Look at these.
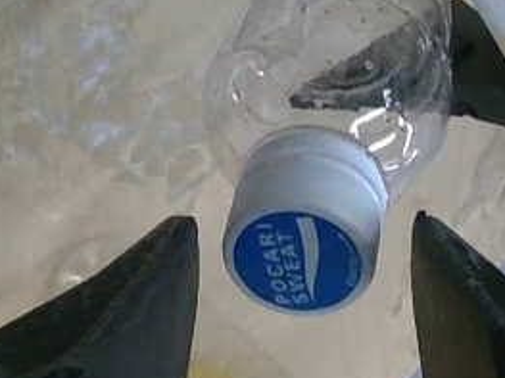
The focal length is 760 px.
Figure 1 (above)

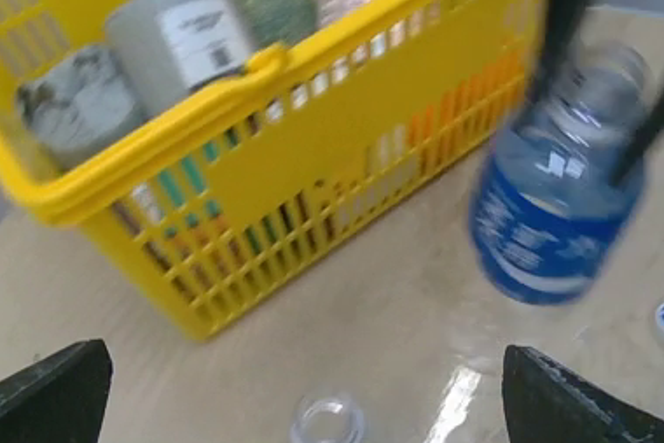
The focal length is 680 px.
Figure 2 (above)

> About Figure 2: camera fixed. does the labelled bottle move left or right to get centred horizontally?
left
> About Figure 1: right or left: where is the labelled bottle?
right
